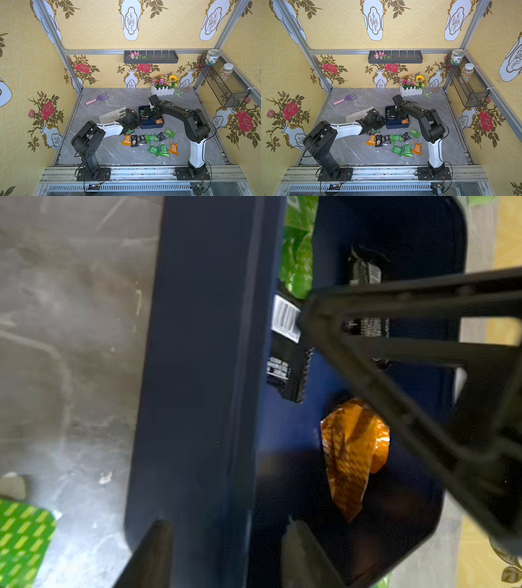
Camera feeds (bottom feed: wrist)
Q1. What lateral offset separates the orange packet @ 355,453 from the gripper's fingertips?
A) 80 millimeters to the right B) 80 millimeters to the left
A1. A) 80 millimeters to the right

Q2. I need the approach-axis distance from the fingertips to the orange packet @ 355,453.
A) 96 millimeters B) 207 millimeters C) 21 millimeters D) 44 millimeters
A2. A) 96 millimeters

